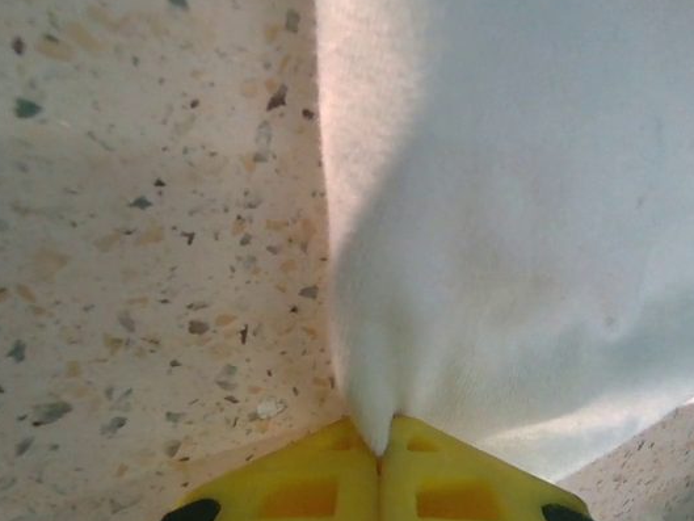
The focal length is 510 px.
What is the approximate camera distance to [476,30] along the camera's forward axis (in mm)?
69

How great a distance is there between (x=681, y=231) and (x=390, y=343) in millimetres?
76

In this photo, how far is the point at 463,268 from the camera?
0.279 feet

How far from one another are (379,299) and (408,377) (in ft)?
0.057

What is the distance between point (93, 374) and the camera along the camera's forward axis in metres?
0.066

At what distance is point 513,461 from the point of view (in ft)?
0.387

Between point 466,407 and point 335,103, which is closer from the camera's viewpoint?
point 335,103

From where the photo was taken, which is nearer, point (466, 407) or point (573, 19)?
point (573, 19)

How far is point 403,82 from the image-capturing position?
0.067 meters

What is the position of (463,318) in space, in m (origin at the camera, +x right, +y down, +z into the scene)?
(0.021, 0.010, 0.090)

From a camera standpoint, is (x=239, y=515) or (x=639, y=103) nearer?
(x=239, y=515)

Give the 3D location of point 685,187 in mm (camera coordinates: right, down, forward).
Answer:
(73, -16, 105)

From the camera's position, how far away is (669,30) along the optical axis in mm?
86

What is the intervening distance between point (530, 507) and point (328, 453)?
0.097 feet

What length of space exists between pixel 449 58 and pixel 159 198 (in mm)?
42

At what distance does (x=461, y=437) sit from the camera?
0.338 ft

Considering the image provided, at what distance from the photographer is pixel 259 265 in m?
0.071
